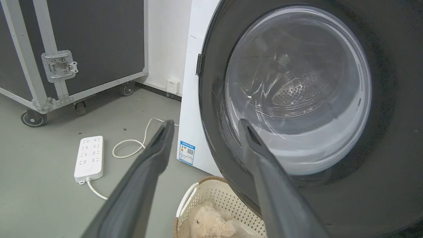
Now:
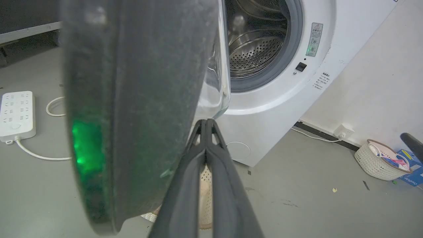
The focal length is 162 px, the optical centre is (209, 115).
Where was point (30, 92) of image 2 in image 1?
[101, 137]
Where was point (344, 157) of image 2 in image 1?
out of view
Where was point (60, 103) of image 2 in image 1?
[124, 146]
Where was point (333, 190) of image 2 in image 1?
out of view
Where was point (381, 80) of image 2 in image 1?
out of view
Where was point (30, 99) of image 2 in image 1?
[100, 143]
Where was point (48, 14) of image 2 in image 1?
[118, 71]
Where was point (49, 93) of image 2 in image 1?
[115, 137]
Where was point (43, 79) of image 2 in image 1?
[111, 124]
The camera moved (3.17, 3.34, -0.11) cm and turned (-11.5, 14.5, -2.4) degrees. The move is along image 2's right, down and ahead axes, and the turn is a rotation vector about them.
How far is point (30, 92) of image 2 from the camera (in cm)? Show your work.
In image 1: (101, 137)
Lens distortion: too large to triangulate
Depth ≈ 62.4 cm
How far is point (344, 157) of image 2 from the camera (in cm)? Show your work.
In image 1: out of view, so can't triangulate
Depth ≈ 107.5 cm
